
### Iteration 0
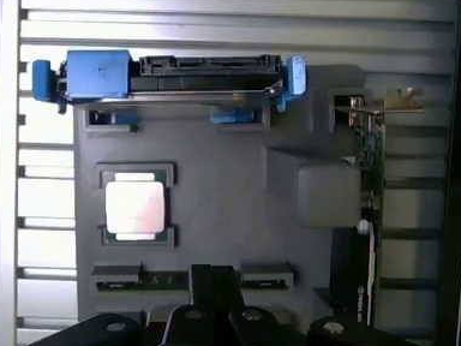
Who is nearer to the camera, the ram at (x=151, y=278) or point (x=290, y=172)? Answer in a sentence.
Measured from the camera, the closer of the ram at (x=151, y=278) and point (x=290, y=172) is point (x=290, y=172).

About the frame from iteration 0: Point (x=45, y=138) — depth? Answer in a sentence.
The picture puts point (x=45, y=138) at a depth of 347 mm.

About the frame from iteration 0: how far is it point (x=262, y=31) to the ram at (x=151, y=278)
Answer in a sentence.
As the crow flies, point (x=262, y=31) to the ram at (x=151, y=278) is 201 mm.


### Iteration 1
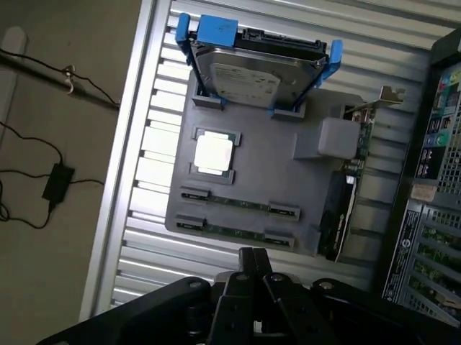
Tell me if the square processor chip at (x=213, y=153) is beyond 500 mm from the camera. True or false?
False.

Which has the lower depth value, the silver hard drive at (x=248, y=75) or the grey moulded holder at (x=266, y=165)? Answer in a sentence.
Between the silver hard drive at (x=248, y=75) and the grey moulded holder at (x=266, y=165), the one more in the foreground is the silver hard drive.

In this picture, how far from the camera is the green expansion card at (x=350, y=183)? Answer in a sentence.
From where the picture was taken, the green expansion card at (x=350, y=183) is about 278 mm away.


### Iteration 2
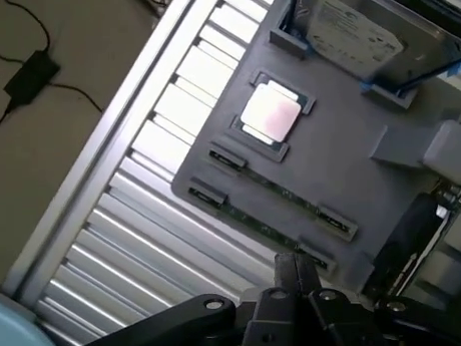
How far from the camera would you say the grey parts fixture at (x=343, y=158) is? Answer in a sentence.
The distance from the camera to the grey parts fixture at (x=343, y=158) is 343 mm.

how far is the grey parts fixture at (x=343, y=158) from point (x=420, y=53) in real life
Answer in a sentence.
A straight line from point (x=420, y=53) to the grey parts fixture at (x=343, y=158) would be 136 mm long.

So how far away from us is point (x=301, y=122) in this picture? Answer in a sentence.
Along the camera's viewing axis, point (x=301, y=122) is 344 mm out.

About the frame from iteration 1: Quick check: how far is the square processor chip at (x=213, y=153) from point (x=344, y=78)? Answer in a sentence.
The Euclidean distance from the square processor chip at (x=213, y=153) to point (x=344, y=78) measures 189 mm.

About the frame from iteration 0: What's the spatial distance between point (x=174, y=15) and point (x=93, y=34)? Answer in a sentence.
The Euclidean distance from point (x=174, y=15) to point (x=93, y=34) measures 64 mm.


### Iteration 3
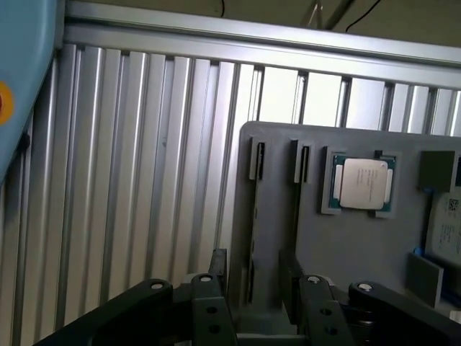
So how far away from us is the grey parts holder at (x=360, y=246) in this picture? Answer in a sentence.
From the viewpoint of this photo, the grey parts holder at (x=360, y=246) is 254 mm away.

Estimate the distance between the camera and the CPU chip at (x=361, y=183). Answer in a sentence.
The CPU chip at (x=361, y=183) is at a depth of 237 mm.

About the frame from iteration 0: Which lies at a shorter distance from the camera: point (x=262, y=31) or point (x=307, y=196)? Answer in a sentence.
Of point (x=262, y=31) and point (x=307, y=196), the lower depth value goes to point (x=307, y=196).

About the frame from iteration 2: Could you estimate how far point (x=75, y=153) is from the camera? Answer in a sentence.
From the lens, point (x=75, y=153) is about 1243 mm away.

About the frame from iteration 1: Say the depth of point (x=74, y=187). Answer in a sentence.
Relative to the camera, point (x=74, y=187) sits at a depth of 1205 mm.

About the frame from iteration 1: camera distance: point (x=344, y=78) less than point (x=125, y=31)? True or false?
True.

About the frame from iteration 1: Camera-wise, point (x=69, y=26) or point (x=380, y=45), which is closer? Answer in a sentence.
Looking at point (x=69, y=26) and point (x=380, y=45), what sits nearer the lens is point (x=380, y=45).

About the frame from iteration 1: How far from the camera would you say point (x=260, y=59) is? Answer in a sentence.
Point (x=260, y=59) is at a depth of 204 mm.

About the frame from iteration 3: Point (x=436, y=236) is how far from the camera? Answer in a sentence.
As far as I can tell, point (x=436, y=236) is 237 mm from the camera.

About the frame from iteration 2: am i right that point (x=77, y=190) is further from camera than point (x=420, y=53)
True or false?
True.

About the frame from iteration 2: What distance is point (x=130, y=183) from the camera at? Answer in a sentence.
Point (x=130, y=183) lies at roughly 372 mm from the camera.

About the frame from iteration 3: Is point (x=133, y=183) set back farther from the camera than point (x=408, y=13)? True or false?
False.

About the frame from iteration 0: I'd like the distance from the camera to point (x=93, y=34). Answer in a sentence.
Point (x=93, y=34) is at a depth of 344 mm.

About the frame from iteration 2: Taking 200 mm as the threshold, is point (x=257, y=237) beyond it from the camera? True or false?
True.

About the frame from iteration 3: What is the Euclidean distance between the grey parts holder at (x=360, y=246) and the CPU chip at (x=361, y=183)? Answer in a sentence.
The 3D distance between the grey parts holder at (x=360, y=246) and the CPU chip at (x=361, y=183) comes to 59 mm.

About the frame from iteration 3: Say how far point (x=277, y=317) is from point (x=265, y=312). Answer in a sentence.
The direct distance between point (x=277, y=317) and point (x=265, y=312) works out to 12 mm.

